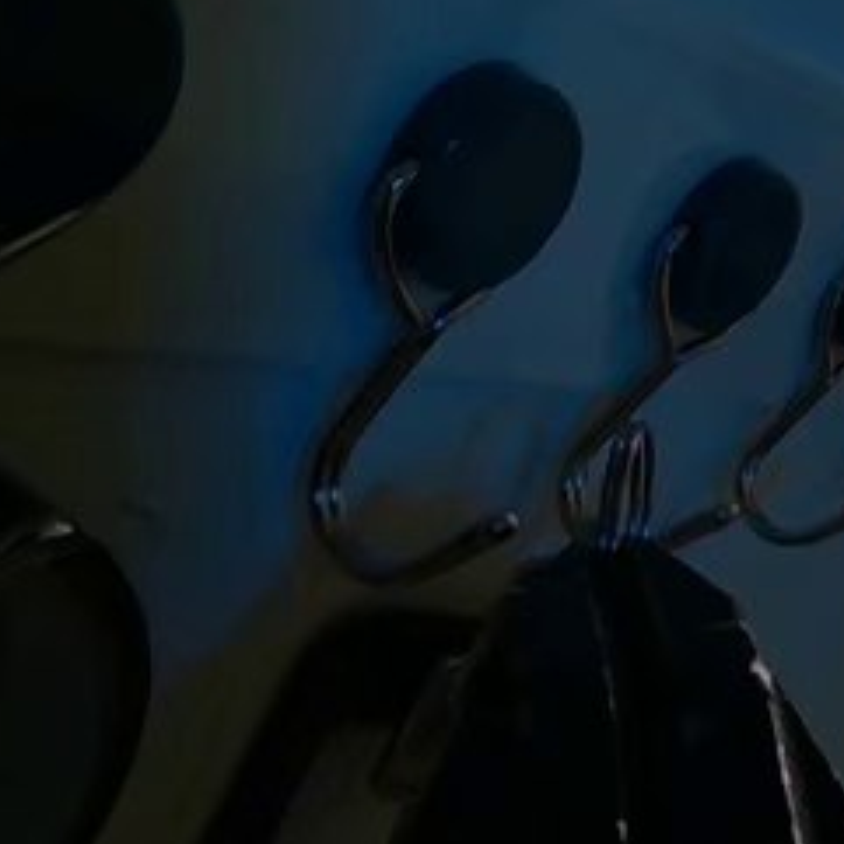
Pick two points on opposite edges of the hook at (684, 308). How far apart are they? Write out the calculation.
Physical size ≈ 3.7 cm
Edge pixels: (557, 500), (776, 171)
Apparent size = √((776 − 557)² + (500 − 171)²) = 395 px
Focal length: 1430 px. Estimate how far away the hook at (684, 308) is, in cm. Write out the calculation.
Distance = focal length × physical size ÷ apparent size = 1430 × 3.7 ÷ 395 = 13.4 cm
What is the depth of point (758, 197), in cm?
13.2
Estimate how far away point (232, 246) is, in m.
0.098
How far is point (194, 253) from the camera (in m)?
0.096
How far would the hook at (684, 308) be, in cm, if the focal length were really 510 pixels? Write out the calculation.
Distance = focal length × physical size ÷ apparent size = 510 × 3.7 ÷ 395 = 4.8 cm
